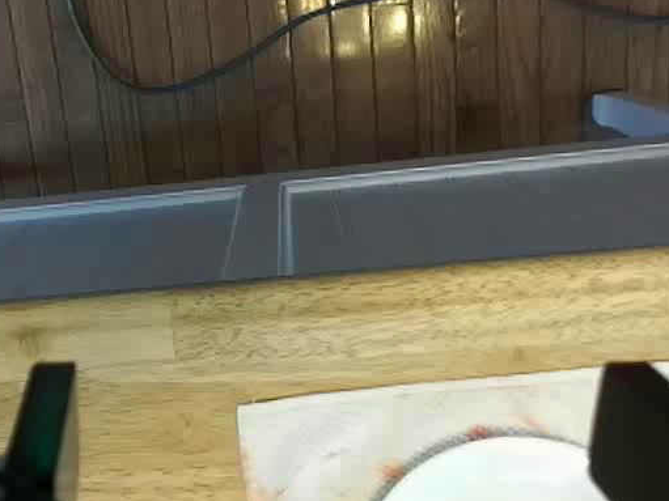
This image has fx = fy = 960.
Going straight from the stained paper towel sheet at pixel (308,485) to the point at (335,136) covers 98 centimeters.
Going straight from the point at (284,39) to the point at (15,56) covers 42 centimeters.
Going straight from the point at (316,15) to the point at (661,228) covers 90 centimeters.
